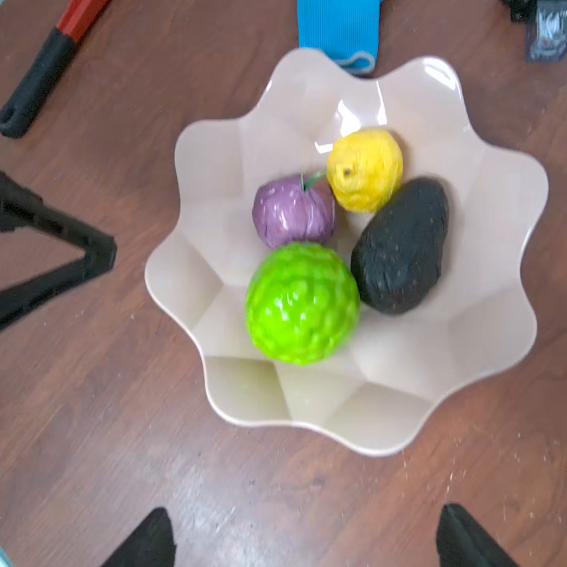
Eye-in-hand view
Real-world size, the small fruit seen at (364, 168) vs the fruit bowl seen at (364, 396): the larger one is the fruit bowl.
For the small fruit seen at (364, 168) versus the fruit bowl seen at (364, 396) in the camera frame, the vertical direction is up.
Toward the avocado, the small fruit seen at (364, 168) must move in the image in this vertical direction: down.
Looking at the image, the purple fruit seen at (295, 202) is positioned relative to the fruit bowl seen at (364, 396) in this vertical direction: up.
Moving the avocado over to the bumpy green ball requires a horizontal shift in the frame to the left.
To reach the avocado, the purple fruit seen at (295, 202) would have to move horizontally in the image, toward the right.
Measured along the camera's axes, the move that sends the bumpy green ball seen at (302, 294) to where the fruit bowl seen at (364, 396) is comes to 0.041 m right, 0.061 m down and 0.032 m forward.
